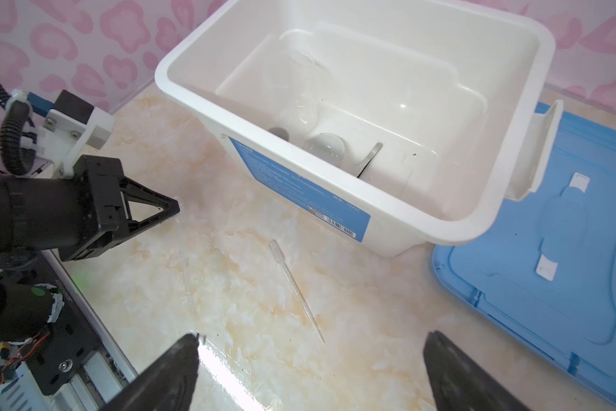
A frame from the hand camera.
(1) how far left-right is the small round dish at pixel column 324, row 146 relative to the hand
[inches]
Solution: 1.0 to the right
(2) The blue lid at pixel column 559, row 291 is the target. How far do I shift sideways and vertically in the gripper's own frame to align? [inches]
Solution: 11.9 to the right, 4.8 down
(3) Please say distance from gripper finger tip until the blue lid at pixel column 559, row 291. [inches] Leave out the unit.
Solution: 14.1
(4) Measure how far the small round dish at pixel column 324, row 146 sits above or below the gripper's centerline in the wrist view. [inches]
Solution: 0.2 up
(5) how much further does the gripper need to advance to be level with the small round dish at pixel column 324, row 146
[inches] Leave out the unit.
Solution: 12.2
